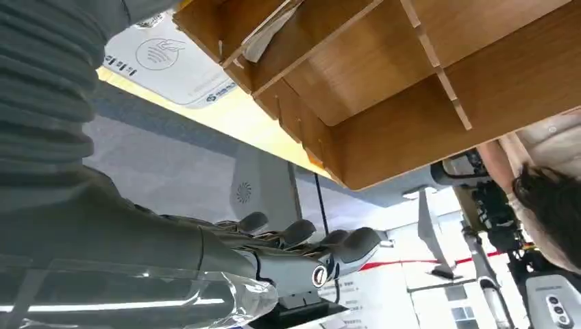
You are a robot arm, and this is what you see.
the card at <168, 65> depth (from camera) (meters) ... 0.230
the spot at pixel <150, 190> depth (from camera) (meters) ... 2.201
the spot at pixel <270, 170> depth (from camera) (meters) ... 1.265
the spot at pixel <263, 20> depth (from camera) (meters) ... 0.154
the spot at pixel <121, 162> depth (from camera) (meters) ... 1.778
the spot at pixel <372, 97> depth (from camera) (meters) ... 0.239
